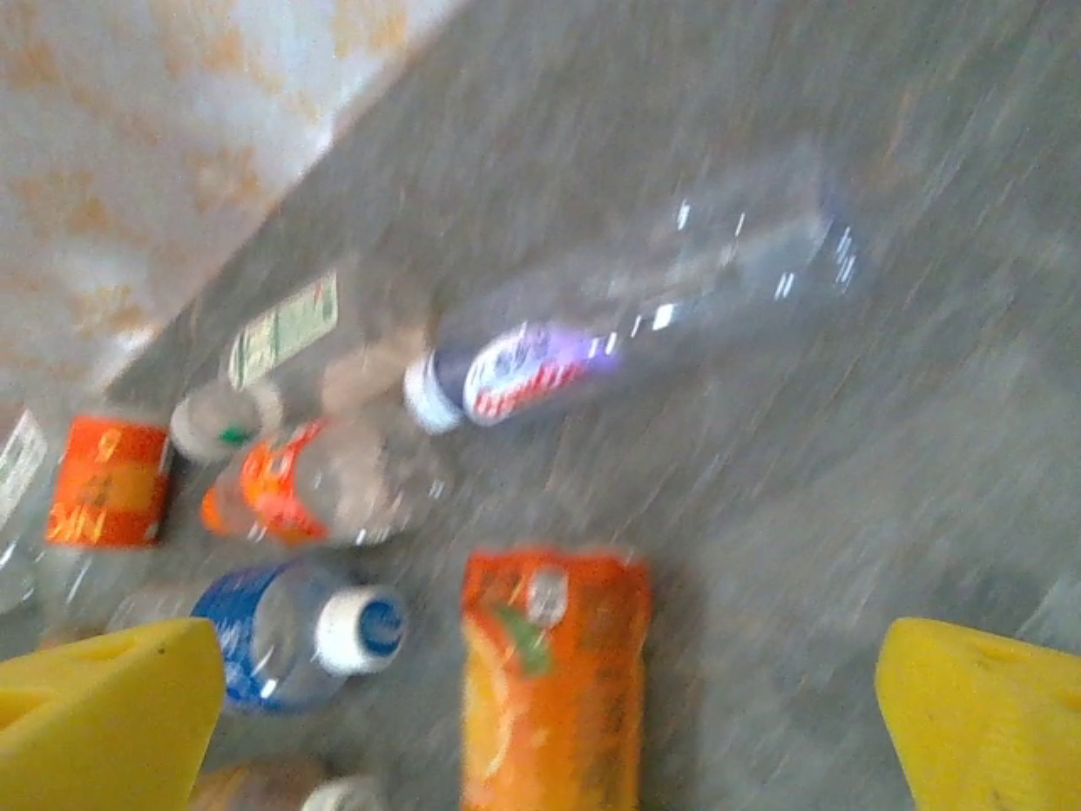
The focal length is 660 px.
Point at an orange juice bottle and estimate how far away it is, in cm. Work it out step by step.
Pixel: (553, 620)
Endpoints: (465, 680), (642, 680)
Apparent size = 642 - 465 = 177 px
True size ≈ 5.7 cm
Depth = focal length * true size / apparent size = 660 * 5.7 / 177 = 21.3 cm
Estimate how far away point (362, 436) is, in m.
0.283
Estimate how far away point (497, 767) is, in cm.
19.4
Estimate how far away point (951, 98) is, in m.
0.234
